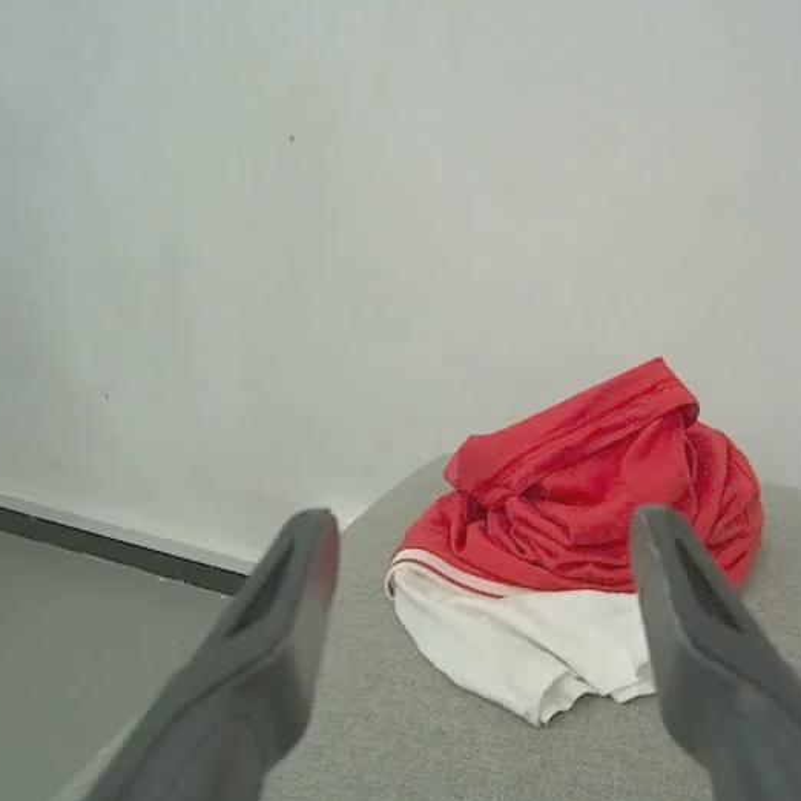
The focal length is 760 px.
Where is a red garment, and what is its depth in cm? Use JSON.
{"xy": [614, 453], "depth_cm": 38.7}
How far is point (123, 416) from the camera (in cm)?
97.1
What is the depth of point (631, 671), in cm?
31.4
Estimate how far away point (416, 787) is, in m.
0.288
